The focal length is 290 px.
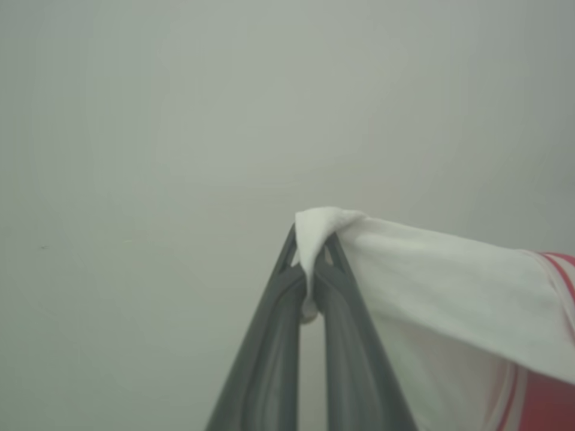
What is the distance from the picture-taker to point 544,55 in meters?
0.644

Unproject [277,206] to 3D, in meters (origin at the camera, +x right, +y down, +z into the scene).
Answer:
(-0.019, -0.018, 0.579)

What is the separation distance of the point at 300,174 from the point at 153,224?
286mm

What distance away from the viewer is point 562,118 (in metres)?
0.640

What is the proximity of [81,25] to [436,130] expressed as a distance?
66.5cm

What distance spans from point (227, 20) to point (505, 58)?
2.161 ft

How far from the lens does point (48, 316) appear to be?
0.530m

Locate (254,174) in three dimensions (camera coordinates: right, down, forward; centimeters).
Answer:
(-6.4, -8.0, 57.3)

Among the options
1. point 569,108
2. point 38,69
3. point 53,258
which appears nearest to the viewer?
point 38,69

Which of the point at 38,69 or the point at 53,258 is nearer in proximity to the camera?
the point at 38,69

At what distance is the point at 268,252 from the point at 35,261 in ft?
1.296

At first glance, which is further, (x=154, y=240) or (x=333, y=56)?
(x=154, y=240)

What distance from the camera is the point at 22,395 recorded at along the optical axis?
51.9 cm

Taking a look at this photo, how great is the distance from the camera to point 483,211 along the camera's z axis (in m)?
0.617

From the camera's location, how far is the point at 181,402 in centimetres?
53.7

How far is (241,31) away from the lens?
1.487 ft

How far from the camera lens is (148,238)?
0.555 meters

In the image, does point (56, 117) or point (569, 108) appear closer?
point (56, 117)

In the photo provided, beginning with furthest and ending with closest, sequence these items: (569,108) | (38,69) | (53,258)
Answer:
(569,108), (53,258), (38,69)

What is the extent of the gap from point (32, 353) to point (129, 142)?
0.399m

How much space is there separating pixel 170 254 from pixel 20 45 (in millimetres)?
378

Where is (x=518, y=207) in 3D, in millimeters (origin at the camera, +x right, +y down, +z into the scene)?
(545, -18, 626)

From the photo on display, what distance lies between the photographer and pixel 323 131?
559 millimetres
